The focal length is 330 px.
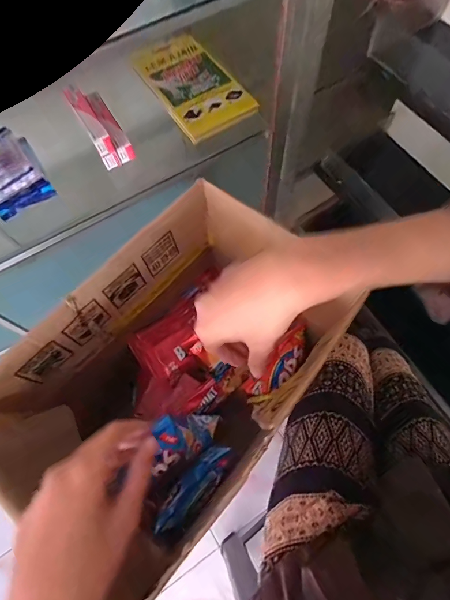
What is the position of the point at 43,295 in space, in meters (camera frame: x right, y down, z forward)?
(-0.389, -0.011, 0.715)

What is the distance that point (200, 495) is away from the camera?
412mm

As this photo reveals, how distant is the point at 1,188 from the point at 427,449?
2.512 ft

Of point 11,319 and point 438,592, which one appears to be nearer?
point 438,592

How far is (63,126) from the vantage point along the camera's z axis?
69.8 centimetres

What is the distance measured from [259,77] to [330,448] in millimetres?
752

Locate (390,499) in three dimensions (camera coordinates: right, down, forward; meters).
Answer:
(0.204, 0.246, 0.411)

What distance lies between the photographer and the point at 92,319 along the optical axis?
37.5cm

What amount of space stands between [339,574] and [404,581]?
0.063 meters

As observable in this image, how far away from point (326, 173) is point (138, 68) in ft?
1.413

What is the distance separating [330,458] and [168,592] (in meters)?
0.686

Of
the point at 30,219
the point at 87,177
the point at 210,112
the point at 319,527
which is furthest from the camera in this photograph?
the point at 30,219

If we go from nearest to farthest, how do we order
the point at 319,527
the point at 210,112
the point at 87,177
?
the point at 319,527 → the point at 210,112 → the point at 87,177

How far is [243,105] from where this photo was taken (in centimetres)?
62.3

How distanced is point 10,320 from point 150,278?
1.353ft

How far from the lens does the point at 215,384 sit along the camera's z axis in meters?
0.485

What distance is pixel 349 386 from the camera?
1.664ft

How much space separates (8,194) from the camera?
54.6cm

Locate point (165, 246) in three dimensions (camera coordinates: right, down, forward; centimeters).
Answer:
(-7.2, -6.5, 40.3)

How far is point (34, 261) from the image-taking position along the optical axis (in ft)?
2.293

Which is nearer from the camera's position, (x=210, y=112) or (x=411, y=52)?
(x=411, y=52)

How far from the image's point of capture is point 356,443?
0.465 meters

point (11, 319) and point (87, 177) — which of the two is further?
point (87, 177)
